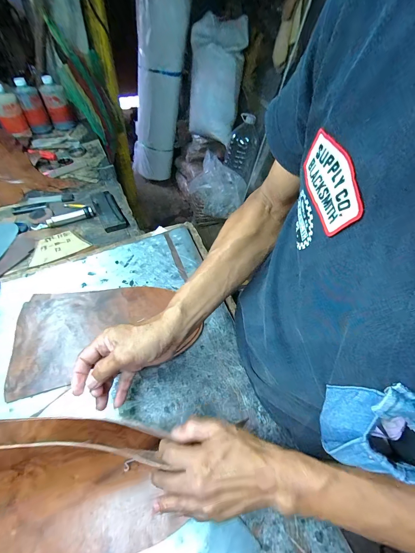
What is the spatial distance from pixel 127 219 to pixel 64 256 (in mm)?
171

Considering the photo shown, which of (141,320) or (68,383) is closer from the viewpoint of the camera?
(68,383)

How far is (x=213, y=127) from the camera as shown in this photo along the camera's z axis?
1663 millimetres

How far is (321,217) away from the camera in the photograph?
0.728 feet

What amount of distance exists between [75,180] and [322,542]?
920mm

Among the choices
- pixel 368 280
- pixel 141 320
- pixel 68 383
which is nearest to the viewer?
pixel 368 280

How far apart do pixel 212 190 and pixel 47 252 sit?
4.267ft

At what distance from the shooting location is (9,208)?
67.0 cm

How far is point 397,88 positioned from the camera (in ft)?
0.517

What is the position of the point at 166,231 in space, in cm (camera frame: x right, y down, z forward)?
(-9.0, -10.0, 58.7)

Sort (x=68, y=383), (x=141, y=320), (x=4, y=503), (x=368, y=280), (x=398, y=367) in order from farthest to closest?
(x=141, y=320)
(x=68, y=383)
(x=4, y=503)
(x=368, y=280)
(x=398, y=367)

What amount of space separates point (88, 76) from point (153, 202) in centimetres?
103.0

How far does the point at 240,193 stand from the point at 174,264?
4.189ft

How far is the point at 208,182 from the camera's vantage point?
175.2 cm

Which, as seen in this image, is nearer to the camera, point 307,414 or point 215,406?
point 307,414

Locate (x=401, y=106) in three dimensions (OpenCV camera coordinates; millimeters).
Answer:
(114, -100, 156)

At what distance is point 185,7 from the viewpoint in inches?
63.07

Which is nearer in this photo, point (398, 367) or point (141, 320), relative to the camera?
point (398, 367)

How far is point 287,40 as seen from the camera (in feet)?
4.251

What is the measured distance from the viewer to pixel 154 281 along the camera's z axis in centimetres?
51.7

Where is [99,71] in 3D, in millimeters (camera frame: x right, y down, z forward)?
(-421, -800, 1040)

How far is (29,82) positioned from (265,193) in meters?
0.979

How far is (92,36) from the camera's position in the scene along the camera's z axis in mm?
887
